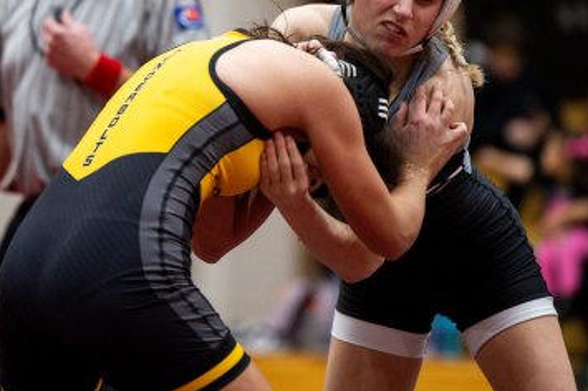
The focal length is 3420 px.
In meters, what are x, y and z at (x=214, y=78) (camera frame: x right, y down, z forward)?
(-0.13, -0.19, 5.65)

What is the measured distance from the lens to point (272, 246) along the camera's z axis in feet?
70.7

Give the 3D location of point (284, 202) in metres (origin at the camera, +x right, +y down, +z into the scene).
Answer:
(-0.02, 0.01, 5.86)

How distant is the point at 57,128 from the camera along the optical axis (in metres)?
8.09

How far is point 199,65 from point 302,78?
0.21m

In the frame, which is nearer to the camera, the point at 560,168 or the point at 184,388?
the point at 184,388

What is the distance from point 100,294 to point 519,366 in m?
1.52

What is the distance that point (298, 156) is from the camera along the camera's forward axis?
18.8ft

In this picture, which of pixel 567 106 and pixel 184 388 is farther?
pixel 567 106

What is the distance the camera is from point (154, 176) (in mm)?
5545

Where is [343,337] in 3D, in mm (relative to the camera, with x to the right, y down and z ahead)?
(105, 298, 7209)

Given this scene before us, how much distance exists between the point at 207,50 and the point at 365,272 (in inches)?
28.3

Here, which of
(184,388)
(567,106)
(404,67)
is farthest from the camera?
(567,106)

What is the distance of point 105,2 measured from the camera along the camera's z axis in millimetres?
8209

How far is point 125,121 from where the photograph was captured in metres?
5.71

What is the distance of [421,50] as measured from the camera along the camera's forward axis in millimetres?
6575

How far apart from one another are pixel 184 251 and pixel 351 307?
1645mm

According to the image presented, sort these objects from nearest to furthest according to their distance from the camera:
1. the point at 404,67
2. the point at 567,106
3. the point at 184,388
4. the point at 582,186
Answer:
1. the point at 184,388
2. the point at 404,67
3. the point at 582,186
4. the point at 567,106

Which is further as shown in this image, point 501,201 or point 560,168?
point 560,168

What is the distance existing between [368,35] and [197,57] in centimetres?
75

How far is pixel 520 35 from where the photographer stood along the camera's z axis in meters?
17.4

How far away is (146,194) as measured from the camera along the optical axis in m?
5.52

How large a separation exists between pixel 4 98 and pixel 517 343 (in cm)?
210
